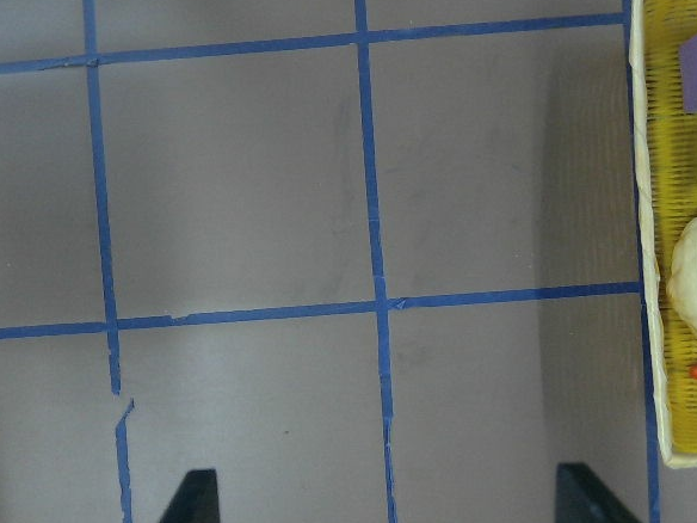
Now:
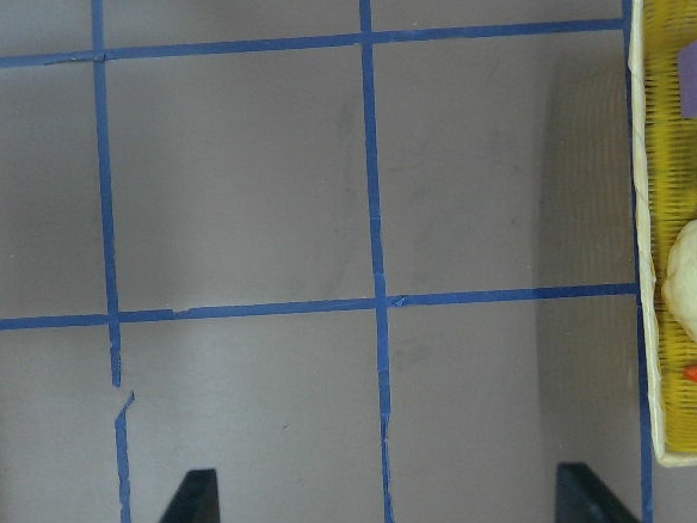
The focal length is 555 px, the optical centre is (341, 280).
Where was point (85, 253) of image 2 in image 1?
[82, 260]
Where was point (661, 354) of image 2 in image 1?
[667, 353]
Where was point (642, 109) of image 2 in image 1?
[644, 104]
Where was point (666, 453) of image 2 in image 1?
[673, 454]
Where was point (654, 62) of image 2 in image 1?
[655, 57]
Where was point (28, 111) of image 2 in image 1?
[21, 118]
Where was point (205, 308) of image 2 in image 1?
[204, 314]
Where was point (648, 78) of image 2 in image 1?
[649, 73]
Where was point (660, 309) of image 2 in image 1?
[665, 308]
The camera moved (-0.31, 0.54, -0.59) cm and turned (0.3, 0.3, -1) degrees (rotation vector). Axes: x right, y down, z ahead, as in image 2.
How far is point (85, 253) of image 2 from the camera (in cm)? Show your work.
In image 1: (82, 260)
Lens distortion: small
Without the rotation = (82, 260) rotated by (-0.3, -0.3, 1) degrees = (79, 258)
Shift in x = 79 − 85 = -6 px, too small to triangulate
Estimated depth ≈ 50.4 cm
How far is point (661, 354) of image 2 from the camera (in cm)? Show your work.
In image 1: (667, 353)
Lens distortion: small
Without the rotation = (667, 353) rotated by (-0.3, -0.3, 1) degrees = (662, 361)
Shift in y = 361 − 354 = 7 px, too small to triangulate
Estimated depth ≈ 49.2 cm
